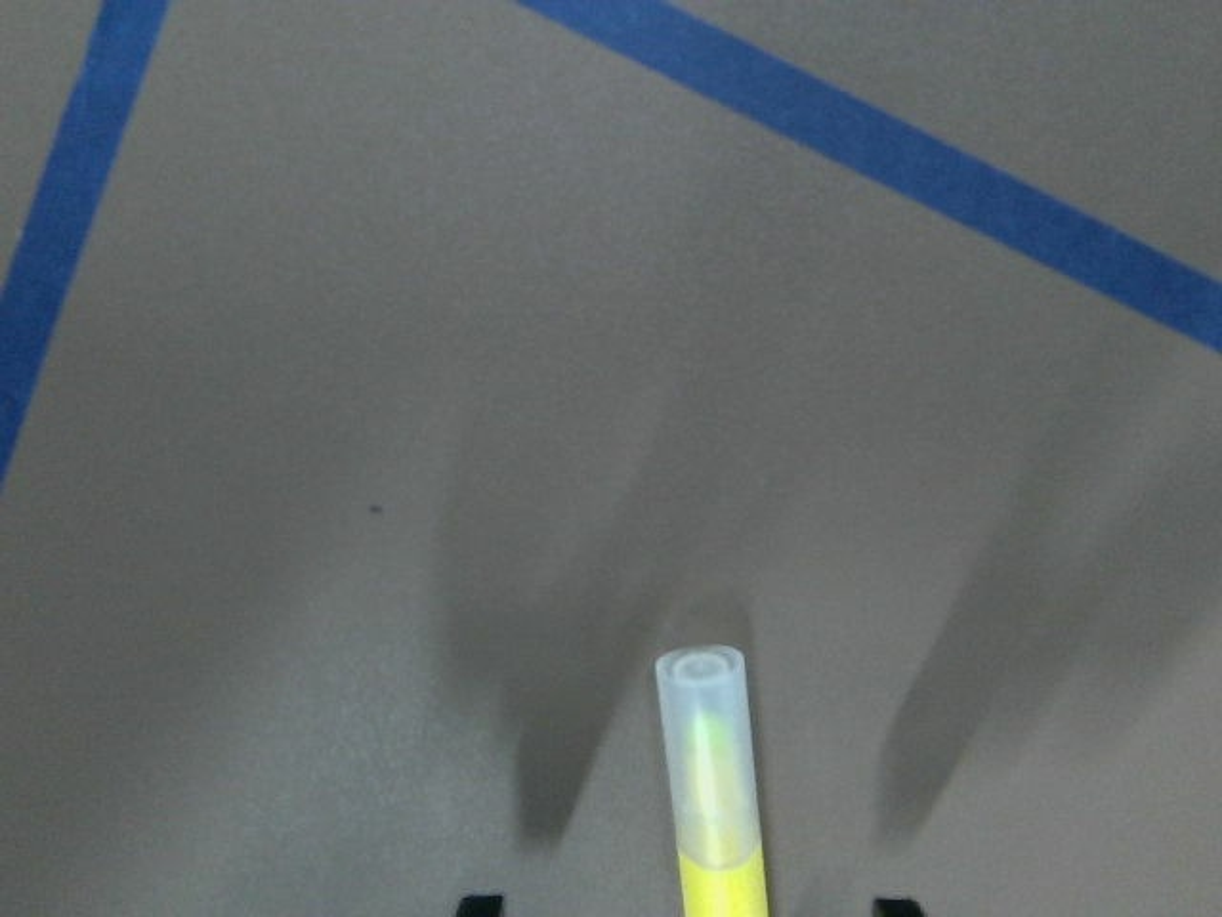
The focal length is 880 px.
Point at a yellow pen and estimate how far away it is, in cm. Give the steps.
Pixel: (701, 679)
Opposite edges: (671, 787), (752, 779)
Size in the image = √((752 - 671)² + (787 - 779)²) = 81 px
Physical size ≈ 1.5 cm
Distance from the camera = focal length × physical size / size in the image = 880 × 1.5 / 81 = 16.3 cm
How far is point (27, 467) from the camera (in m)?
0.155
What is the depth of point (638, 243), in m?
0.148
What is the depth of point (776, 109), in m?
0.144
